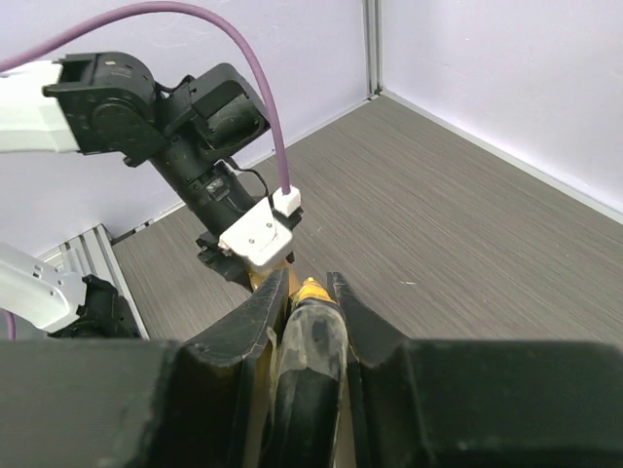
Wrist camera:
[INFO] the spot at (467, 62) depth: 0.712 meters
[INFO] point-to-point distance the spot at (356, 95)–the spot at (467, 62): 0.307 meters
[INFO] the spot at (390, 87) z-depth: 0.926 meters
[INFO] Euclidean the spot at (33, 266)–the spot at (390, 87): 0.813 meters
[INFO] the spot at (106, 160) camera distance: 0.708 meters
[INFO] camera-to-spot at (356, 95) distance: 0.958 meters
